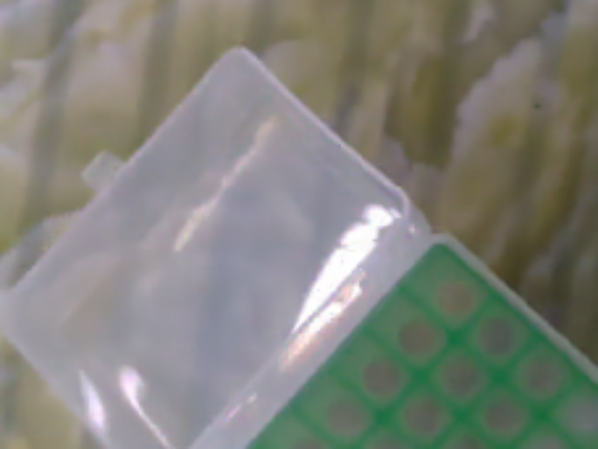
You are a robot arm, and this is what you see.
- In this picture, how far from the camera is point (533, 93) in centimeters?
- Point (533, 93) sits about 48.2 cm away.
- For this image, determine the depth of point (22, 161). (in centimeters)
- Roughly 50.3 cm.
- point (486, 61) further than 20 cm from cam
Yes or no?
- Yes
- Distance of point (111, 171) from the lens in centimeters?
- It's roughly 50.0 cm from the lens.
